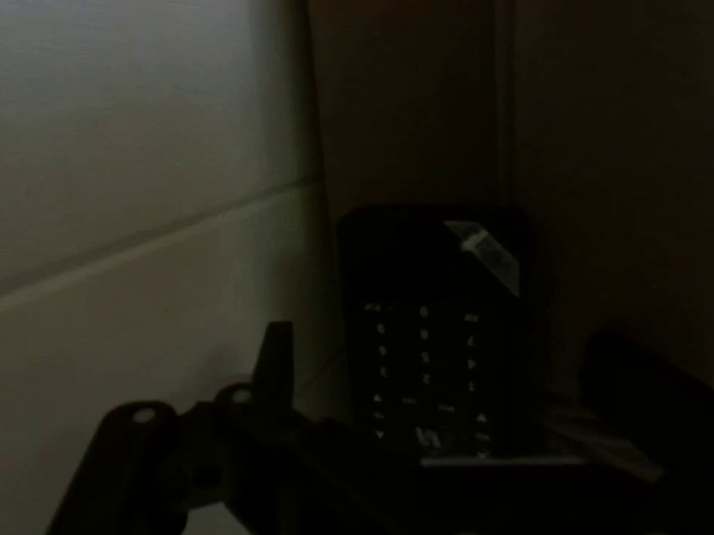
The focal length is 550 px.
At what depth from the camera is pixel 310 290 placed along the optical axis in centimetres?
22.0

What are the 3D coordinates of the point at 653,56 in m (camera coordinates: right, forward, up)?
(0.069, 0.131, 0.050)

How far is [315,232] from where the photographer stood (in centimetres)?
22.0

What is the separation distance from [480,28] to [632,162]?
0.057 meters

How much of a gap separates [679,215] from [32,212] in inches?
5.88

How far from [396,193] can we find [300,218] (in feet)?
0.143

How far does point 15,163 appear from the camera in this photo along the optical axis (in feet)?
0.365

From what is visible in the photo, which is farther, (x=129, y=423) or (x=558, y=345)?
(x=558, y=345)

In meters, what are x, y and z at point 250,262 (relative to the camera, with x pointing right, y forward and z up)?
(-0.036, 0.185, 0.002)

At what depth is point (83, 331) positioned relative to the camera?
0.422 ft

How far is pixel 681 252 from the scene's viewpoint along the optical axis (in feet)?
0.451

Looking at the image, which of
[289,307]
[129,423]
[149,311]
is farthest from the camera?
[289,307]

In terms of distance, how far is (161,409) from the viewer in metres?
0.107

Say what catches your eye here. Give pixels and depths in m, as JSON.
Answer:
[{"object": "remote", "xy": [426, 334], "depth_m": 0.161}]

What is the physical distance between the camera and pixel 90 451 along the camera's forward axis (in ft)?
0.309

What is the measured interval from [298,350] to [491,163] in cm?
10.4

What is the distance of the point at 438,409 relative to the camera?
0.168m

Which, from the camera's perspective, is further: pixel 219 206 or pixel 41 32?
pixel 219 206
